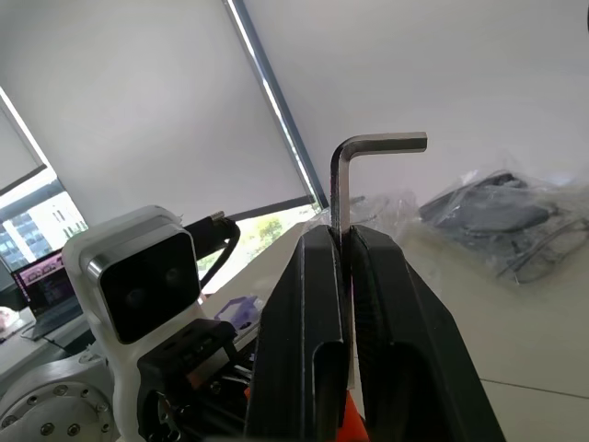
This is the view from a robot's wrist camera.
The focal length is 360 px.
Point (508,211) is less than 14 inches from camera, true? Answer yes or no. No.
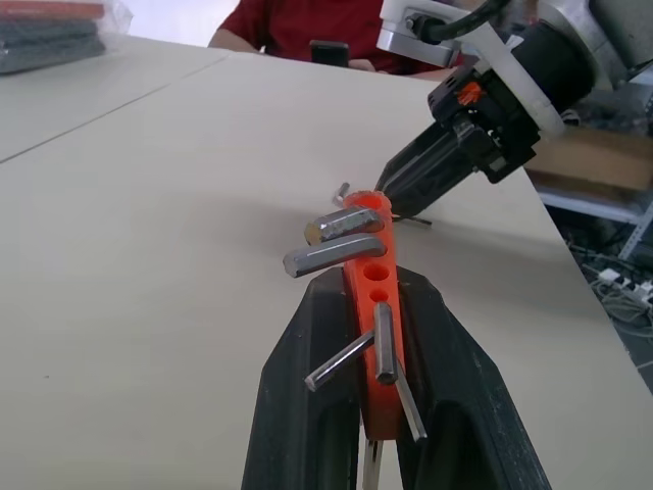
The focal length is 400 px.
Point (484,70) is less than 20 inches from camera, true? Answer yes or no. Yes.
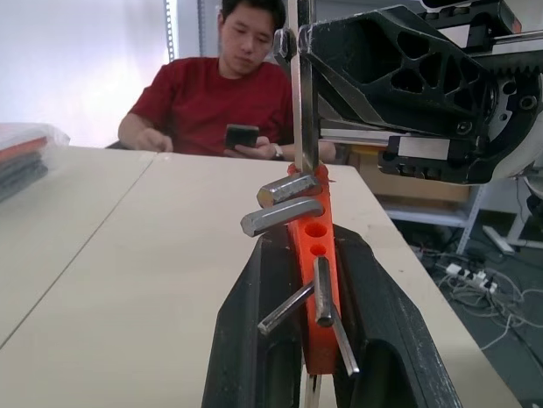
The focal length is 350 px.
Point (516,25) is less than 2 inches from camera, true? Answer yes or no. No.
